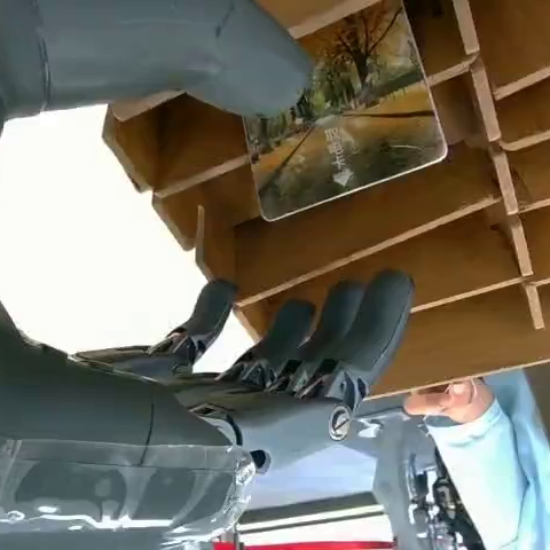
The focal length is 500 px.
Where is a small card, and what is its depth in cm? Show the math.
Location: (358, 134)
Edges: (246, 139), (425, 76)
Span in pixels = √((425 − 246)² + (139 − 76)²) = 190 px
True span ≈ 5.4 cm
Distance from the camera = focal length × true span / span in pixels = 500 × 5.4 / 190 = 14.2 cm
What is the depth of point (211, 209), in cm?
19.0
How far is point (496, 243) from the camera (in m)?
0.180
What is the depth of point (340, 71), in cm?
14.3
